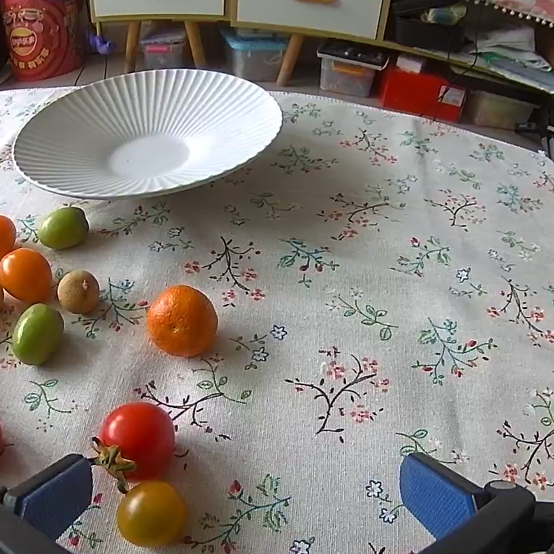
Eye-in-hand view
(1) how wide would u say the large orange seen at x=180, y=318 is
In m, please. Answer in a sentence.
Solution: The width of the large orange seen at x=180, y=318 is 0.036 meters.
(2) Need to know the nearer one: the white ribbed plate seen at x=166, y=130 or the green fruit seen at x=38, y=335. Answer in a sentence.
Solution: Of the white ribbed plate seen at x=166, y=130 and the green fruit seen at x=38, y=335, the camera is closer to the green fruit.
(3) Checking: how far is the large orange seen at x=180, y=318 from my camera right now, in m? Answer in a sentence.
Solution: From the lens, the large orange seen at x=180, y=318 is about 0.236 meters away.
